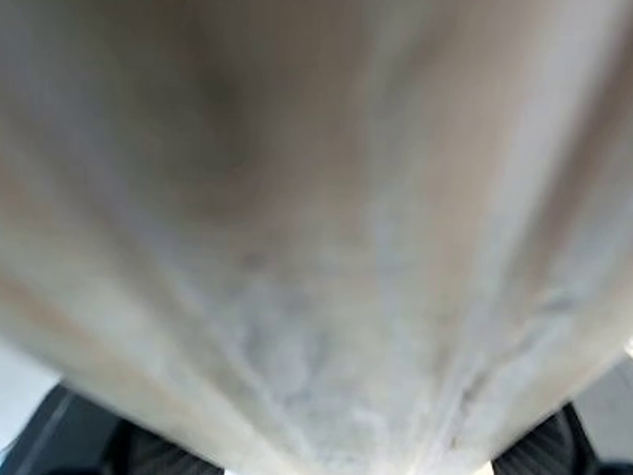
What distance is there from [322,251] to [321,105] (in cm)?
2.1

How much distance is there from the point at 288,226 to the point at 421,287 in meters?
0.021

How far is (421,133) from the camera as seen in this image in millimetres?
62

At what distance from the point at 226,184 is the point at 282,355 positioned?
0.092 ft

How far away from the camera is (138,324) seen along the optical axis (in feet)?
0.245

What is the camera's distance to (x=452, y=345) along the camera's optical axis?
0.071 m

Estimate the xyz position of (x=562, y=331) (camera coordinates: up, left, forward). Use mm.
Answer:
(-14, -36, 68)

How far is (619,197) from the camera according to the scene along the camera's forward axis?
0.062m

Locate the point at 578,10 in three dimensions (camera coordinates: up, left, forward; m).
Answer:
(0.030, -0.034, 0.058)

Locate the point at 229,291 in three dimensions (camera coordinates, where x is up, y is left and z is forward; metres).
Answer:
(-0.008, 0.013, 0.072)

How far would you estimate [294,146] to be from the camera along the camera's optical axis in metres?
0.065

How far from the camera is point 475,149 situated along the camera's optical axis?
2.45 inches

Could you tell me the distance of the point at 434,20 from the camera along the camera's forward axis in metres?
0.073

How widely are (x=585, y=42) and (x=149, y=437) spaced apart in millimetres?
78

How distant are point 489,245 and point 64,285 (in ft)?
0.213

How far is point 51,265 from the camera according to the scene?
0.248 ft

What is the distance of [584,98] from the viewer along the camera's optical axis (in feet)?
0.197
